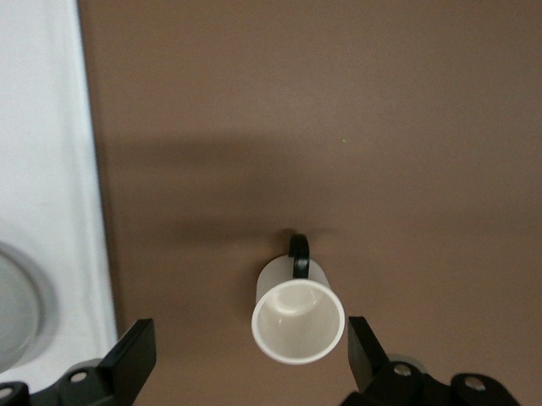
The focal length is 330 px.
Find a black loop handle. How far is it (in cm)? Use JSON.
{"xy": [298, 240], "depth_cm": 36.2}
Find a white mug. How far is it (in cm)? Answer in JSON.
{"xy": [298, 316], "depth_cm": 41.7}
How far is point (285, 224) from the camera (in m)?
0.397
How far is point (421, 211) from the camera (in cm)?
39.6
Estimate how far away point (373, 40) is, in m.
0.353
